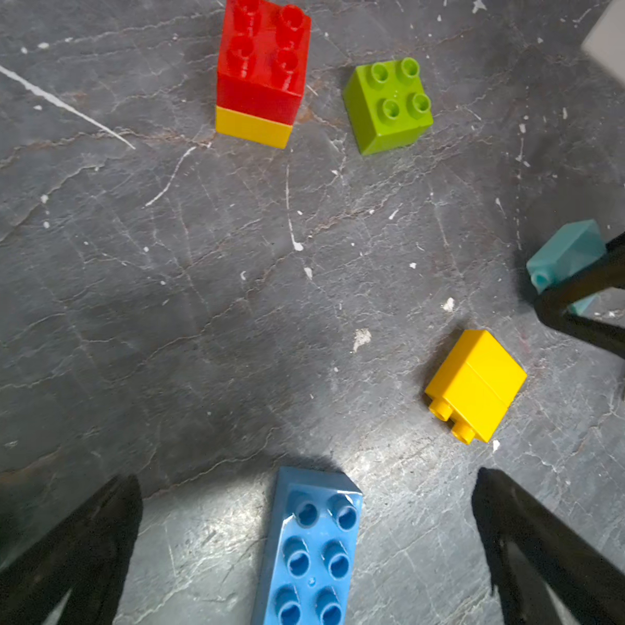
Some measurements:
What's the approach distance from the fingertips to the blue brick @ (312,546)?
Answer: 16 millimeters along the approach axis.
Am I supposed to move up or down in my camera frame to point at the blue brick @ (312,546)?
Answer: The gripper should go down.
